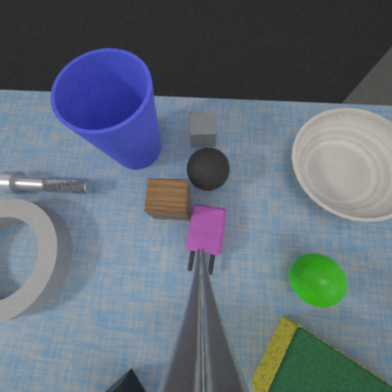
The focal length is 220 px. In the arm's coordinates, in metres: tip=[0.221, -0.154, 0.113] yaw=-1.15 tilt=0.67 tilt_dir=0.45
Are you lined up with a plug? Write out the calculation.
Plug: at (206, 233)
Where the gripper would land, going straight down: (202, 256)
Gap right in the image ≈ 0.005 m
Gap up in the image ≈ 0.021 m
Image right, in the arm's axes = (cos(yaw), sin(yaw)) = (cos(-1.15), sin(-1.15)) = (0.408, -0.913)
Image up, in the arm's axes = (-sin(yaw), cos(yaw)) = (0.913, 0.408)
Move = gap right * image right + gap up * image up = 0.005 * (0.408, -0.913) + 0.021 * (0.913, 0.408) = (0.021, 0.004) m
New position = tip + move = (0.221, -0.154) + (0.021, 0.004) = (0.242, -0.150) m
Distance to move = sqrt(0.021^2 + 0.004^2) = 0.021 m
Lined up (within 0.02 m)? 0.021 >= 0.02, so no
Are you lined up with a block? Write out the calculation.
Block: at (167, 198)
Where the gripper would land, going straight down: (202, 256)
Gap right in the image ≈ -0.027 m
Gap up in the image ≈ 0.048 m
Image right, in the arm's axes = (cos(yaw), sin(yaw)) = (cos(-1.15), sin(-1.15)) = (0.408, -0.913)
Image up, in the arm's axes = (-sin(yaw), cos(yaw)) = (0.913, 0.408)
Move = gap right * image right + gap up * image up = -0.027 * (0.408, -0.913) + 0.048 * (0.913, 0.408) = (0.033, 0.044) m
New position = tip + move = (0.221, -0.154) + (0.033, 0.044) = (0.254, -0.110) m
Distance to move = sqrt(0.033^2 + 0.044^2) = 0.055 m
Lined up (within 0.02 m)? 0.055 >= 0.02, so no
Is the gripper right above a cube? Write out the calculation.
Cube: at (203, 128)
Where the gripper would land, going straight down: (202, 256)
Gap right in the image ≈ 0.005 m
Gap up in the image ≈ 0.126 m
Image right, in the arm's axes = (cos(yaw), sin(yaw)) = (cos(-1.15), sin(-1.15)) = (0.408, -0.913)
Image up, in the arm's axes = (-sin(yaw), cos(yaw)) = (0.913, 0.408)
Move = gap right * image right + gap up * image up = 0.005 * (0.408, -0.913) + 0.126 * (0.913, 0.408) = (0.117, 0.047) m
New position = tip + move = (0.221, -0.154) + (0.117, 0.047) = (0.338, -0.107) m
Distance to move = sqrt(0.117^2 + 0.047^2) = 0.126 m
Lined up (within 0.02 m)? 0.126 >= 0.02, so no
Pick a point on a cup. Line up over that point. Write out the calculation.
Cup: at (109, 102)
Where the gripper would land, going straight down: (202, 256)
Gap right in the image ≈ -0.087 m
Gap up in the image ≈ 0.146 m
Image right, in the arm's axes = (cos(yaw), sin(yaw)) = (cos(-1.15), sin(-1.15)) = (0.408, -0.913)
Image up, in the arm's axes = (-sin(yaw), cos(yaw)) = (0.913, 0.408)
Move = gap right * image right + gap up * image up = -0.087 * (0.408, -0.913) + 0.146 * (0.913, 0.408) = (0.098, 0.139) m
New position = tip + move = (0.221, -0.154) + (0.098, 0.139) = (0.319, -0.015) m
Distance to move = sqrt(0.098^2 + 0.139^2) = 0.170 m
Lined up before the move (within 0.02 m)? 0.170 >= 0.02, so no
